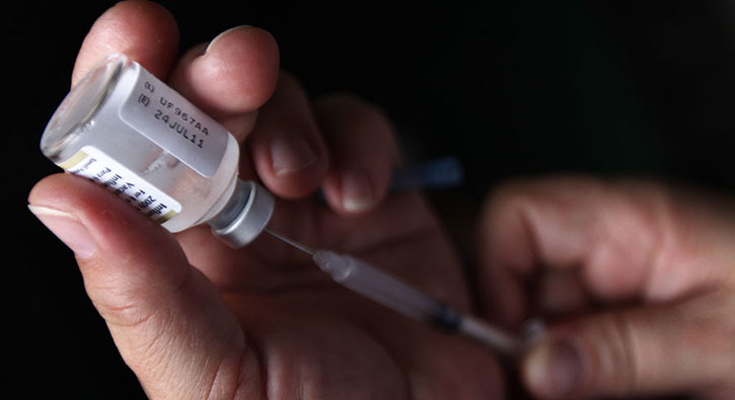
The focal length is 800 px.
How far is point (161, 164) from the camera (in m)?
0.158
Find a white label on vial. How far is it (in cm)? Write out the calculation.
Pixel: (123, 183)
Endpoints: (74, 155), (175, 214)
Size in pixels = sqrt((175 - 74)**2 + (214 - 155)**2) = 117 px
True size ~ 2.3 cm
Distance = focal length * true size / size in pixels = 800 * 2.3 / 117 = 15.7 cm
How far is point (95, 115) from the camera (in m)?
0.149
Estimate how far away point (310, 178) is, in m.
0.200
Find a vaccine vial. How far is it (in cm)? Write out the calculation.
Pixel: (154, 153)
Endpoints: (67, 96), (266, 224)
Size in pixels = sqrt((266 - 67)**2 + (224 - 96)**2) = 237 px
True size ~ 4.6 cm
Distance = focal length * true size / size in pixels = 800 * 4.6 / 237 = 15.5 cm
